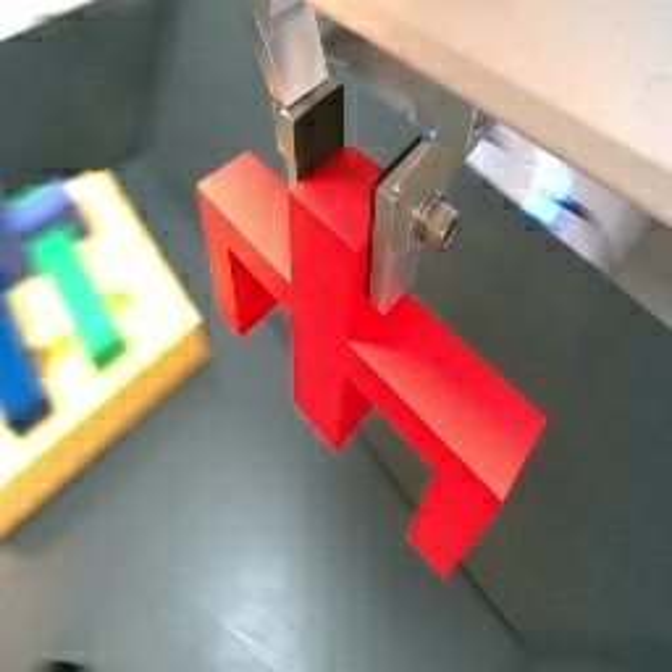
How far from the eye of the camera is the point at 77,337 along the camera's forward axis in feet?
1.198

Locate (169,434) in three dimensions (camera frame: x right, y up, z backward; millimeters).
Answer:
(-161, -75, -413)

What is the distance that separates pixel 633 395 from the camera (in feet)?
0.923

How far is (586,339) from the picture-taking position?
0.972 ft

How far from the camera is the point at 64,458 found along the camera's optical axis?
1.229 feet

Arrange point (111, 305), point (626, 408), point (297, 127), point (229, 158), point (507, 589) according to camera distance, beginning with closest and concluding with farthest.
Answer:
point (297, 127) < point (626, 408) < point (507, 589) < point (111, 305) < point (229, 158)

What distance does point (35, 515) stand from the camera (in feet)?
1.238

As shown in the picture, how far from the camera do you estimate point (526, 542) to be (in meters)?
0.325

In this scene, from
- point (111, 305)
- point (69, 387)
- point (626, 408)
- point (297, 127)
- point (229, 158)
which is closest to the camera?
point (297, 127)

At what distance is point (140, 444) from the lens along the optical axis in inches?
16.06

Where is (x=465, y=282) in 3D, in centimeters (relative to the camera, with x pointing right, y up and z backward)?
(11.5, 3.4, -34.3)

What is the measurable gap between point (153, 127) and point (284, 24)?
1.776ft

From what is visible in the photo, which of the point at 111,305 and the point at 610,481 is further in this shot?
the point at 111,305

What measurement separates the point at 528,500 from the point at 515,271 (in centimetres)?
13.6

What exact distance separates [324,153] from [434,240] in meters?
0.049

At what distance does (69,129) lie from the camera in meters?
0.520

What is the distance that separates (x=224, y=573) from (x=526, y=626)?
0.254 metres

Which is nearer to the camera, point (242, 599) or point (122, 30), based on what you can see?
point (242, 599)

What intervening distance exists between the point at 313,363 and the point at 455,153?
0.093m

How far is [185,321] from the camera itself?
0.406 meters

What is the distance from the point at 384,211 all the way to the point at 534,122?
0.161 feet

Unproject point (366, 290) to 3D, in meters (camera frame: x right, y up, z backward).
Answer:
(0.013, 0.012, -0.142)

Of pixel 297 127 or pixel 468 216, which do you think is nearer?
pixel 297 127
